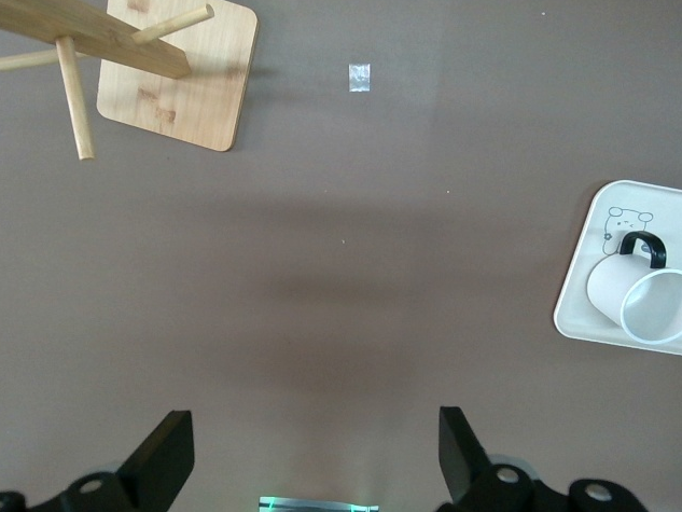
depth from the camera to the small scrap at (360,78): 49 cm
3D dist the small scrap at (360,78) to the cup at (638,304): 48 cm
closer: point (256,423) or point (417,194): point (417,194)
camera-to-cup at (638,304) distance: 56 cm
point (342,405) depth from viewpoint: 61 cm
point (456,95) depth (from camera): 49 cm
